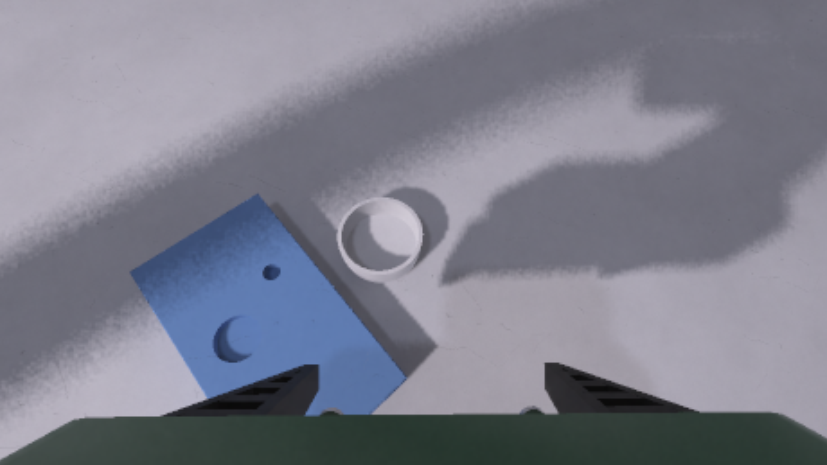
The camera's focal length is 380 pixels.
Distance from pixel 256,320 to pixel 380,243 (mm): 64 mm
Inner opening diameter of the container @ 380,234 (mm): 36 mm
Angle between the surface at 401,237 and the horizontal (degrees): 1 degree
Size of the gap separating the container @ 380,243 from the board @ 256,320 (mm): 11 mm
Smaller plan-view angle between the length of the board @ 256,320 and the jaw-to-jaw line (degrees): 48 degrees
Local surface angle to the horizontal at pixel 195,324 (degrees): 0 degrees
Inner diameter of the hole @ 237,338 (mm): 18 mm
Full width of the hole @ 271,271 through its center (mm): 7 mm
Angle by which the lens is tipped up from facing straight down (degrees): 24 degrees
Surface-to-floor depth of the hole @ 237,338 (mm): 4 mm
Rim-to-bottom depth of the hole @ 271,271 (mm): 6 mm
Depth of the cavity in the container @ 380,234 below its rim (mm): 13 mm
